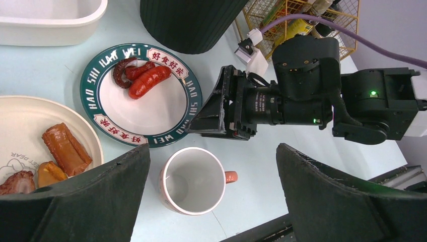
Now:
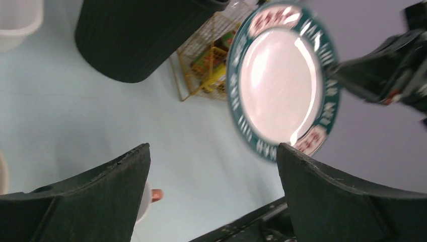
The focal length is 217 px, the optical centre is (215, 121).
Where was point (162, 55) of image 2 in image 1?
[228, 17]
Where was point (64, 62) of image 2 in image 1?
[132, 39]
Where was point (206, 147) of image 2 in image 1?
hidden
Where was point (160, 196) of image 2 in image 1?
[235, 178]
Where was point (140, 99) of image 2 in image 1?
[207, 71]
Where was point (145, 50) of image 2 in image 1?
[208, 13]
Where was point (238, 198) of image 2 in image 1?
hidden
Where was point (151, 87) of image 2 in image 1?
[217, 56]
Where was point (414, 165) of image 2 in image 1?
out of view
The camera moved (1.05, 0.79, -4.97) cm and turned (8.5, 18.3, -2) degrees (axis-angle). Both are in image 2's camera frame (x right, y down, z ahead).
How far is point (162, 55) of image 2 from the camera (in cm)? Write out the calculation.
Match in image 1: (228, 17)
Lens distortion: small
With the camera's turn undone = (228, 17) rotated by (-8.5, -18.3, 2) degrees = (162, 51)
Parallax in y = 51 − 55 = -4 px, too small to triangulate
Depth by eye ≈ 45.5 cm
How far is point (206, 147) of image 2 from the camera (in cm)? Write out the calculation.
Match in image 1: hidden, so can't triangulate
Depth by eye ≈ 58.1 cm
